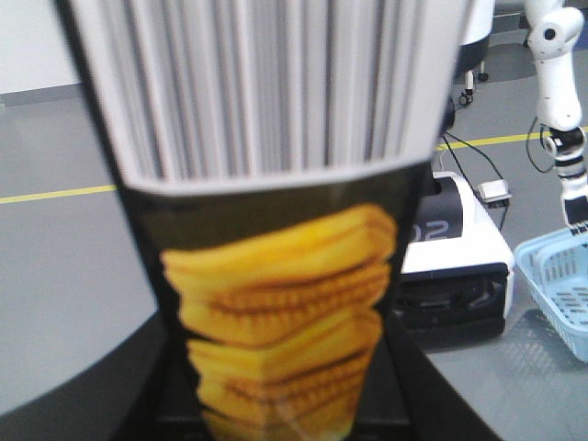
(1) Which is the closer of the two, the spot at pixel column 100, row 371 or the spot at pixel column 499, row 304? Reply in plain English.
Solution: That would be the spot at pixel column 100, row 371.
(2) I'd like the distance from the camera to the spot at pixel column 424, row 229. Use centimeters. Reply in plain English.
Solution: Roughly 120.6 cm from the viewpoint.
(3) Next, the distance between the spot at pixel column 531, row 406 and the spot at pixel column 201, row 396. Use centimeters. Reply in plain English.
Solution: It comes to 130.0 cm.
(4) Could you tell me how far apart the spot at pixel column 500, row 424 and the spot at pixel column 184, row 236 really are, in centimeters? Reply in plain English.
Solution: Somewhere around 127.5 cm.
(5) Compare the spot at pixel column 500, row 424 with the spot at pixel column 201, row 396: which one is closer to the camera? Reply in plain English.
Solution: Going with the spot at pixel column 201, row 396.
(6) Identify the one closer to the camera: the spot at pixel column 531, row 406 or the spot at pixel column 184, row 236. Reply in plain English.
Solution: The spot at pixel column 184, row 236, I think.
